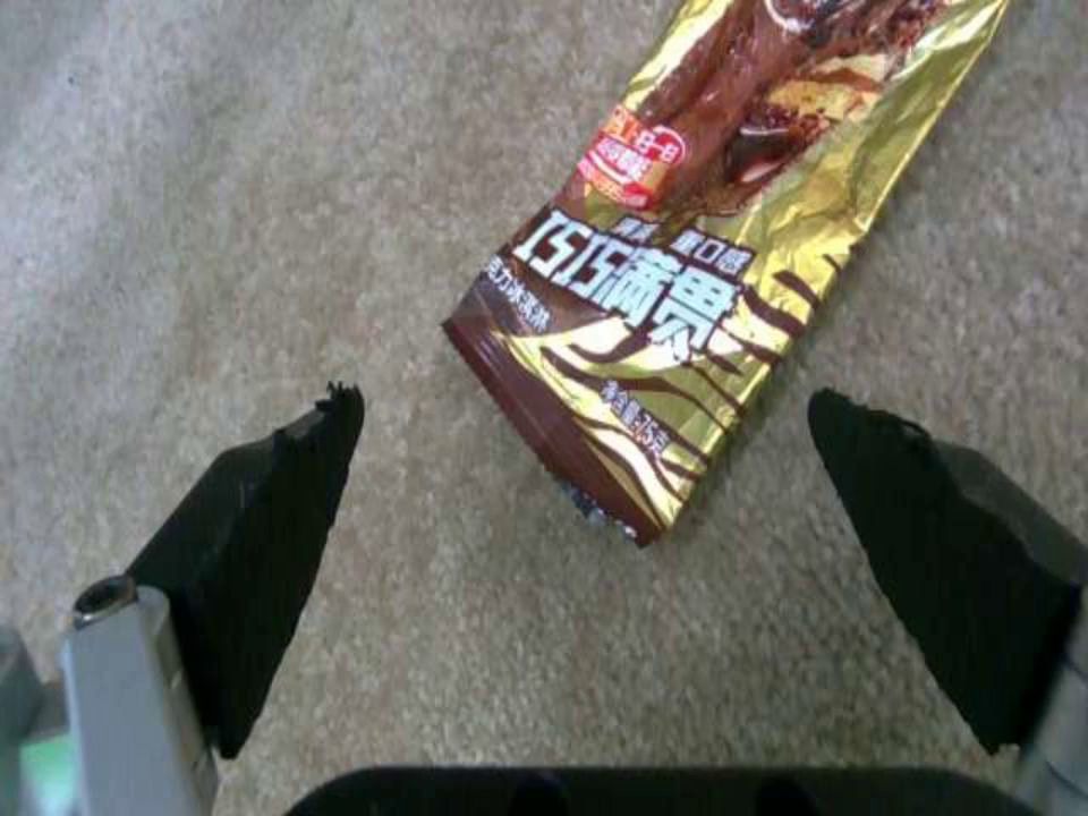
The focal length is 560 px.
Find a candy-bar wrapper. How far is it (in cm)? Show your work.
Pixel: (704, 248)
Edges: (602, 125), (834, 282)
Apparent size = sqrt((834 - 602)^2 + (282 - 125)^2) = 280 px
Actual size ≈ 7.2 cm
Distance = focal length * actual size / apparent size = 560 * 7.2 / 280 = 14.4 cm
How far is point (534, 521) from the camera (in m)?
0.145
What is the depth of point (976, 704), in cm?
8.1
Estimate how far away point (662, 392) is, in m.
0.125
